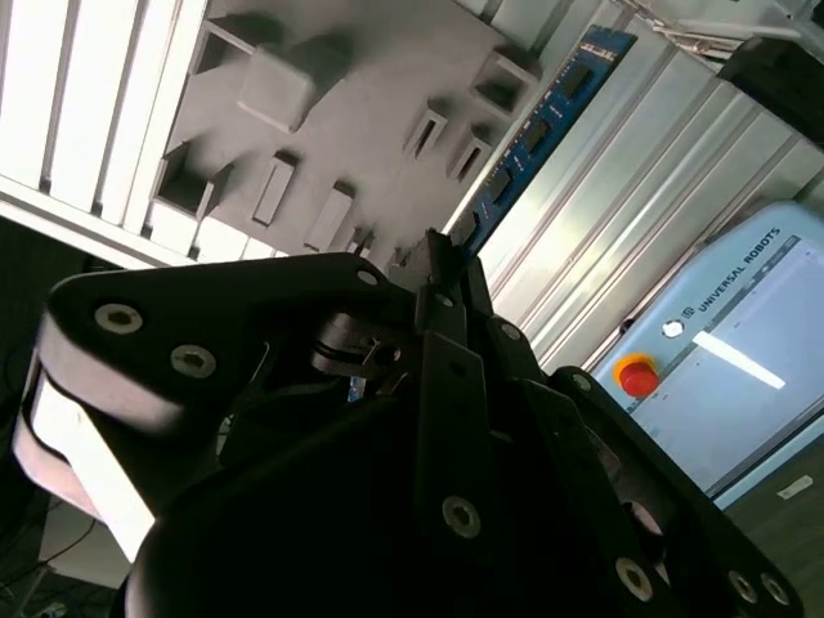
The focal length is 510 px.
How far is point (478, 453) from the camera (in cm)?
7.9
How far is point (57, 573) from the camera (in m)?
1.869
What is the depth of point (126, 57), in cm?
34.2
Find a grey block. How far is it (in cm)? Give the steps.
Position in the image: (281, 166)
Opposite edges: (259, 221), (286, 154)
Apparent size = sqrt((286 - 259)^2 + (221 - 154)^2) = 72 px
Real size ≈ 5.5 cm
Distance = focal length * real size / apparent size = 510 * 5.5 / 72 = 39.0 cm
